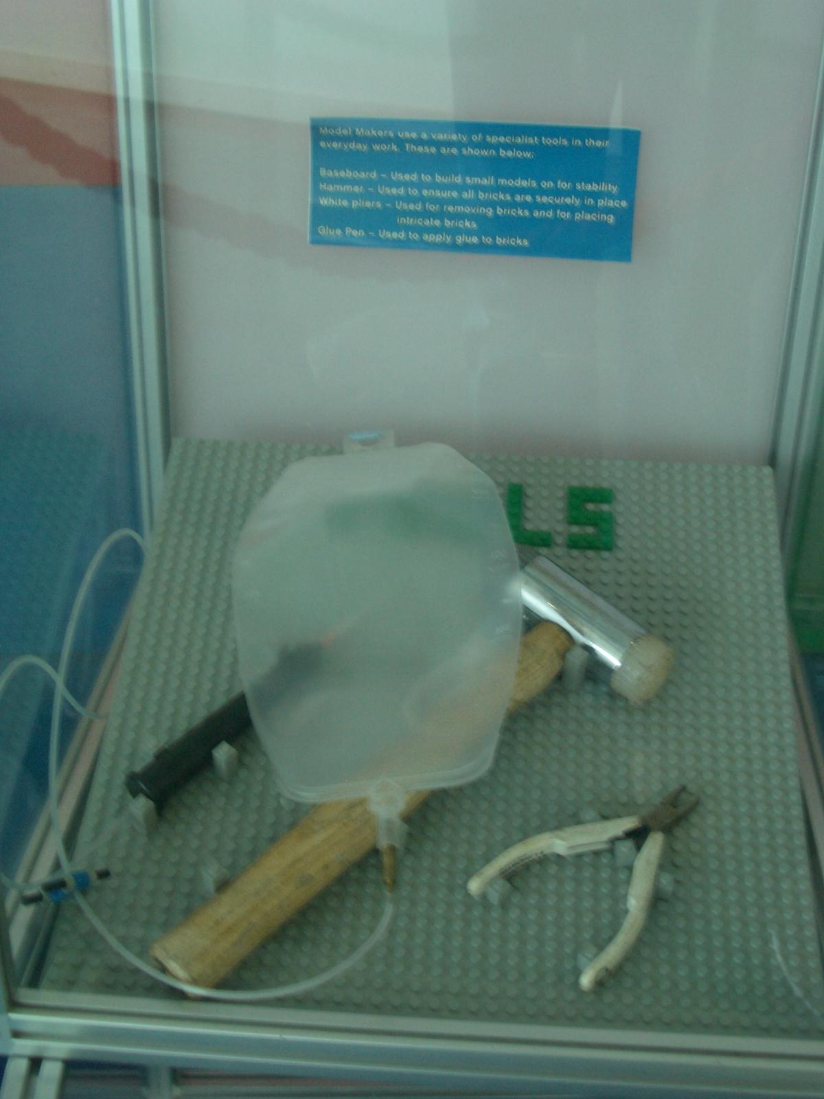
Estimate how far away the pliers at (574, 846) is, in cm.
69.0
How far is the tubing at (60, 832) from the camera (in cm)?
71.7
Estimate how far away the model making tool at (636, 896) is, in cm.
69.0
